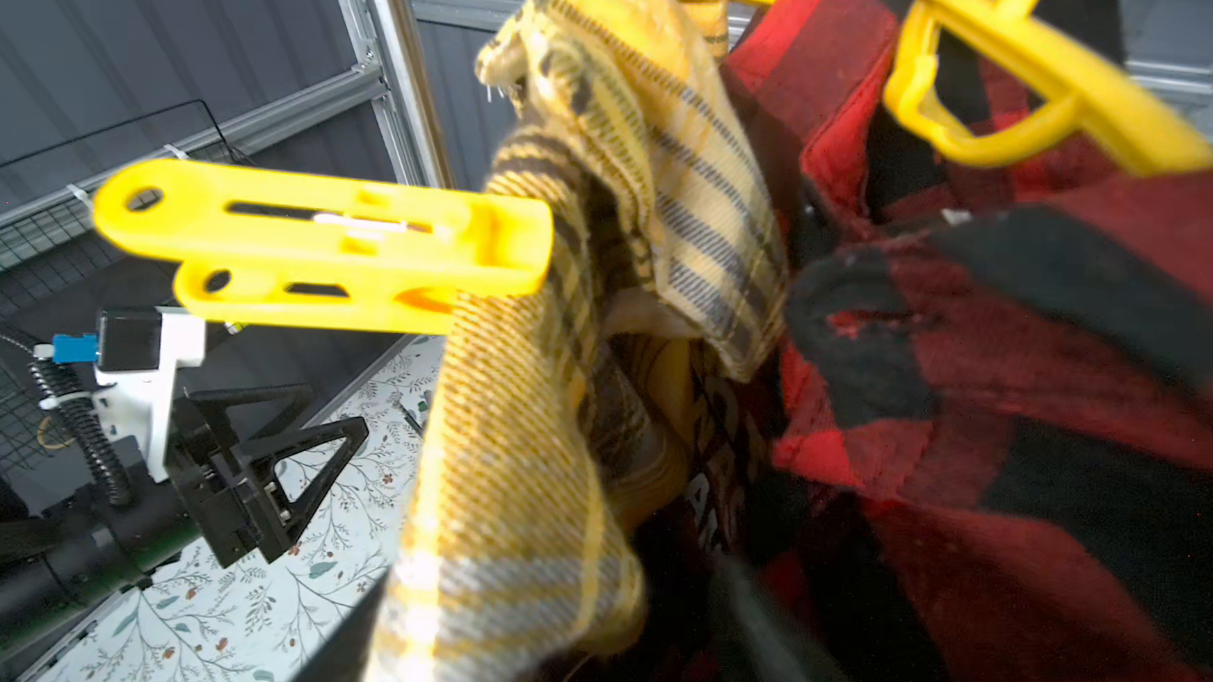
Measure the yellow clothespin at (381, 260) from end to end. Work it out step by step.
True span: about 5.6 cm
Endpoints: (99, 229), (543, 278)
Span in pixels = sqrt((543 - 99)^2 + (278 - 229)^2) = 447 px
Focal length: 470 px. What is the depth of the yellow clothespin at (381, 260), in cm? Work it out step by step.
Distance = focal length * true span / span in pixels = 470 * 5.6 / 447 = 5.9 cm
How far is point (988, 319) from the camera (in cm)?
6.8
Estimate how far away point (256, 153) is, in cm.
56.5
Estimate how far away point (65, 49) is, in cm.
42.3
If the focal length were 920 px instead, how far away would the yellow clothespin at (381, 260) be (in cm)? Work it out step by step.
Distance = focal length * true span / span in pixels = 920 * 5.6 / 447 = 11.5 cm
